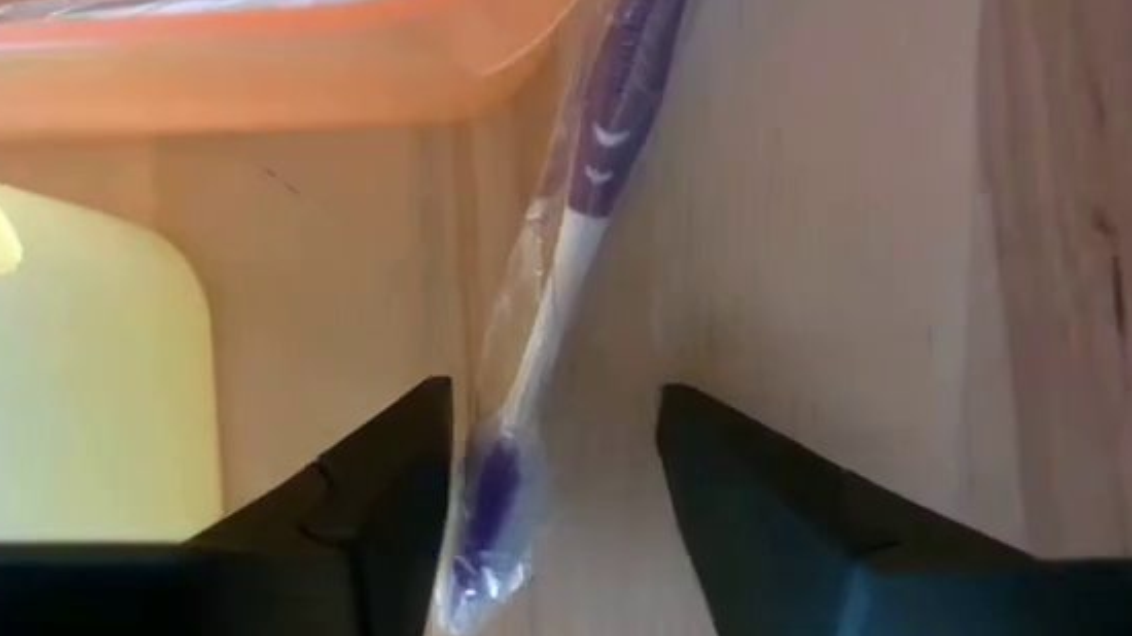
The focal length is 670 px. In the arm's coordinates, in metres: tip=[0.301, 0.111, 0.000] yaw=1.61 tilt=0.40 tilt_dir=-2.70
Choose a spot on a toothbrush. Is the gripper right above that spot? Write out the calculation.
Toothbrush: at (552, 322)
Where the gripper would land: (563, 422)
Offset right in the image ≈ 0.000 m
Offset up in the image ≈ 0.016 m
Image right, in the arm's axes = (cos(yaw), sin(yaw)) = (cos(1.61), sin(1.61)) = (-0.039, 0.999)
Image up, in the arm's axes = (-sin(yaw), cos(yaw)) = (-0.999, -0.039)
Move = offset right × image right + offset up × image up = 0.000 × (-0.039, 0.999) + 0.016 × (-0.999, -0.039) = (-0.016, -0.001) m
New position = tip + move = (0.301, 0.111) + (-0.016, -0.001) = (0.285, 0.110) m
Length of the move = √((-0.016)² + (-0.001)²) = 0.016 m
Lined up (within 0.02 m)? 0.016 < 0.02, so yes
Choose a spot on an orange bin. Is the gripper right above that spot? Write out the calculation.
Orange bin: at (252, 75)
Where the gripper would land: (563, 422)
Offset right in the image ≈ -0.043 m
Offset up in the image ≈ 0.053 m
Image right, in the arm's axes = (cos(yaw), sin(yaw)) = (cos(1.61), sin(1.61)) = (-0.039, 0.999)
Image up, in the arm's axes = (-sin(yaw), cos(yaw)) = (-0.999, -0.039)
Move = offset right × image right + offset up × image up = -0.043 × (-0.039, 0.999) + 0.053 × (-0.999, -0.039) = (-0.051, -0.045) m
New position = tip + move = (0.301, 0.111) + (-0.051, -0.045) = (0.250, 0.066) m
Length of the move = √((-0.051)² + (-0.045)²) = 0.068 m
Lined up (within 0.02 m)? 0.068 ≥ 0.02, so no
